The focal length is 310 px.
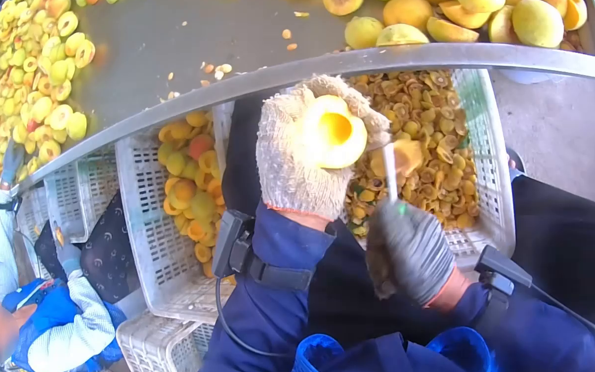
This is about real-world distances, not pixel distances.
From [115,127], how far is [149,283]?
490 millimetres

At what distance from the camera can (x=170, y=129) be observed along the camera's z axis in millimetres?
787

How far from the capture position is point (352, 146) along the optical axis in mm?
277

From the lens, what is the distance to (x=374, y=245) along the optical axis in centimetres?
30.7

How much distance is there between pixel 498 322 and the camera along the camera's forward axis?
0.238 meters

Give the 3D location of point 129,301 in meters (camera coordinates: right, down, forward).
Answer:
(-0.612, 0.386, 0.914)

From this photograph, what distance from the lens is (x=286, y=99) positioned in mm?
248

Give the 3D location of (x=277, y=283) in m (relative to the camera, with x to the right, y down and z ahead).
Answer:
(-0.021, 0.095, 0.290)

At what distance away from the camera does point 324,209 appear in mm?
277

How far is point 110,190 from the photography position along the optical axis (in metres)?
0.966

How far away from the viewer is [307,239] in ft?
0.912

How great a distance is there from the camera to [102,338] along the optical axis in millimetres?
690

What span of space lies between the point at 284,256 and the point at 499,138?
0.384m

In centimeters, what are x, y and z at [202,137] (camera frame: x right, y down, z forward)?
(-24.3, -13.0, 75.0)

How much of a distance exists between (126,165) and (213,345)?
0.614m

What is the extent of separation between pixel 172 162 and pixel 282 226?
61.1 cm

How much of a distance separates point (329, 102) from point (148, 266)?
0.736 metres
